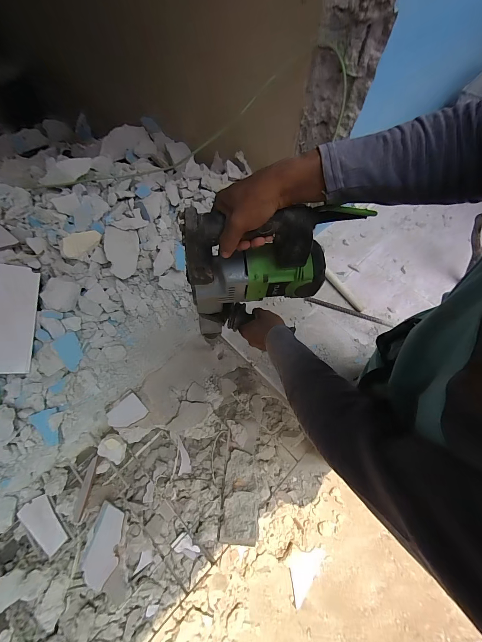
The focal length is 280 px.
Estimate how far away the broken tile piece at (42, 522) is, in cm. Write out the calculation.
Edges: (27, 502), (60, 548)
Physical size ≈ 14.5 cm
Size in the image = √((60 - 27)² + (548 - 502)²) = 57 px
Depth = focal length · physical size / size in the image = 280 · 14.5 / 57 = 71.2 cm
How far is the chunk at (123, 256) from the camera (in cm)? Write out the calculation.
Edges: (121, 229), (121, 279)
Physical size ≈ 16.0 cm
Size in the image = 279 - 229 = 50 px
Depth = focal length · physical size / size in the image = 280 · 16.0 / 50 = 89.6 cm
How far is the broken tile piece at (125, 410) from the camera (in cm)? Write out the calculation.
Edges: (109, 426), (141, 401)
Physical size ≈ 11.4 cm
Size in the image = √((141 - 109)² + (426 - 401)²) = 41 px
Depth = focal length · physical size / size in the image = 280 · 11.4 / 41 = 77.9 cm
